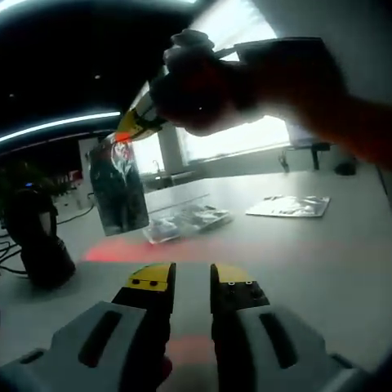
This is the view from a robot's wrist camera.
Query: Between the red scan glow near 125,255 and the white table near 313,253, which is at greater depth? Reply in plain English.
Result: The red scan glow, it's more distant.
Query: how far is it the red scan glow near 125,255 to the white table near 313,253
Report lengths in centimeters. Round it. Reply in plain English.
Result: 27 cm or so.
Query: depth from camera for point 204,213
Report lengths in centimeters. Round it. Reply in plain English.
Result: Point 204,213 sits about 39 cm away.
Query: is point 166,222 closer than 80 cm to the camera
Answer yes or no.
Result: yes
